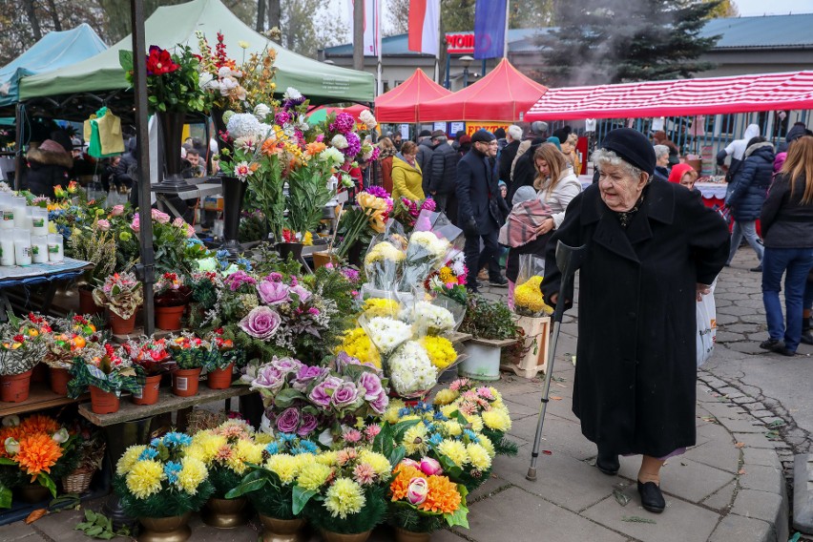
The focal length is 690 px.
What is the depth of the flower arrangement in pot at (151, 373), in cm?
314.5
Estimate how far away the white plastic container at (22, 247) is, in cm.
333.8
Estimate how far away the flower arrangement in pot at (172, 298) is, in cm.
370.3
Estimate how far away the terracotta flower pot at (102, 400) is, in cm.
299.8
